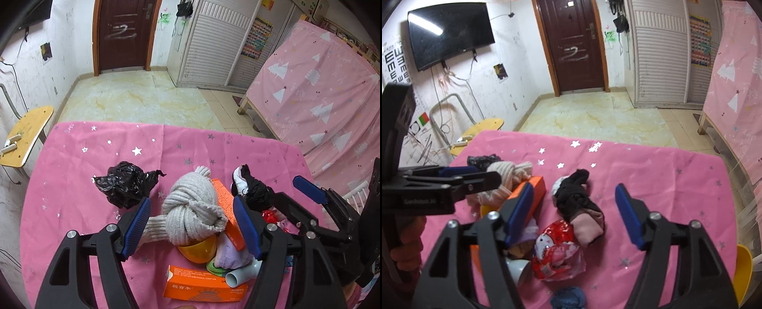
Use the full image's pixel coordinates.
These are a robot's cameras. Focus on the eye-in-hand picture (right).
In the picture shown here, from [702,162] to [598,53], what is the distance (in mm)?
2271

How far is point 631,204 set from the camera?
8.8 cm

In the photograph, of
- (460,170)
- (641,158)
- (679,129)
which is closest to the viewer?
(460,170)

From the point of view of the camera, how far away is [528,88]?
2105mm

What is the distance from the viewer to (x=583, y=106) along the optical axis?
1.997 metres

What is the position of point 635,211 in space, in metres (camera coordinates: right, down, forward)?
(0.038, 0.034, 0.081)

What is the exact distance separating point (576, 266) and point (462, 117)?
1.291 meters

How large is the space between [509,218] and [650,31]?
1864mm

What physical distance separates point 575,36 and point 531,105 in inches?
50.32

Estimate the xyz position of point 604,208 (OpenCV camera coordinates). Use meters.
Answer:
(0.039, 0.066, 0.173)

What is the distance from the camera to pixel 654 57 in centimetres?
123.9

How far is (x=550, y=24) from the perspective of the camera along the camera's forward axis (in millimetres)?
1613

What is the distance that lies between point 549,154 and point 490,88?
1.473m

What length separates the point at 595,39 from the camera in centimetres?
171.1

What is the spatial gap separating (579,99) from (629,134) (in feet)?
3.671

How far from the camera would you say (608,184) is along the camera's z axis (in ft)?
0.644

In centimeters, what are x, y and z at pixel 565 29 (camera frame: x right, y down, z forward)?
(-10.3, -182.9, 166.9)

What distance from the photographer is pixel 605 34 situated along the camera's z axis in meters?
1.599

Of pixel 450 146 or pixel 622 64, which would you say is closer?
pixel 450 146

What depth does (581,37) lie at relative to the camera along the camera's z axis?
173.2 cm

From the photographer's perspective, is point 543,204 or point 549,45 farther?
point 549,45

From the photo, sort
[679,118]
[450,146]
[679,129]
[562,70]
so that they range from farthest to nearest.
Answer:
[562,70] > [679,118] > [679,129] > [450,146]
